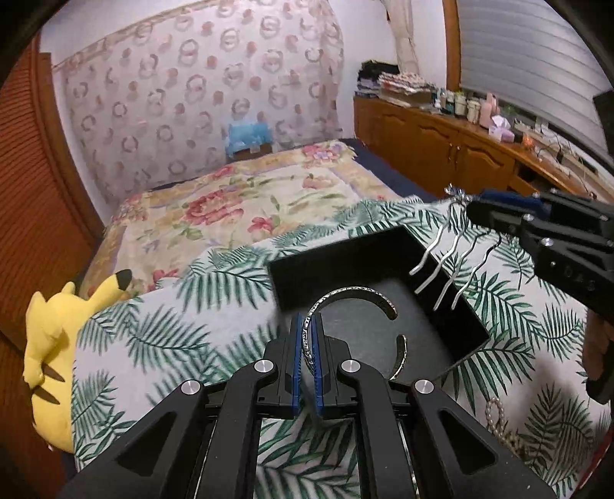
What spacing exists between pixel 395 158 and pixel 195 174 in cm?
162.5

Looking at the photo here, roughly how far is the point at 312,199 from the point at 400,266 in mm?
713

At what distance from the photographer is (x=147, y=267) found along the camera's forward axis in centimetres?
68.3

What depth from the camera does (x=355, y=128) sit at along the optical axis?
1.930 m

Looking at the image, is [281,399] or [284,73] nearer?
[281,399]

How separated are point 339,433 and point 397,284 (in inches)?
5.66

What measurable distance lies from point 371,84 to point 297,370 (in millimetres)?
2150

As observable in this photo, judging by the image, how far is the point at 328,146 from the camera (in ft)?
4.136

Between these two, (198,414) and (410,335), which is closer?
(198,414)

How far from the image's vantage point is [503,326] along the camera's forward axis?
0.172 meters

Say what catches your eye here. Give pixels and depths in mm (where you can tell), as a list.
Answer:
- comb [441,267]: 163 mm
- open silver cuff bracelet [357,303]
- square black open-topped box [330,265]: 199 mm
- yellow plush toy [58,346]
- floral bedspread [246,200]: 933 mm

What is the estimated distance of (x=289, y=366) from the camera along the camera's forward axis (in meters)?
0.082

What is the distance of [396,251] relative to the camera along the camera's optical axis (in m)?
0.208

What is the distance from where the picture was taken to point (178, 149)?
1.527 m

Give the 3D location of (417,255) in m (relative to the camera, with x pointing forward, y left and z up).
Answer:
(0.187, -0.095, 0.005)

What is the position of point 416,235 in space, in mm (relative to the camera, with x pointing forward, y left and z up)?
(273, -138, 33)

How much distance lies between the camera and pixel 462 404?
13.4 centimetres

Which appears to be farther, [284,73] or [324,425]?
[284,73]
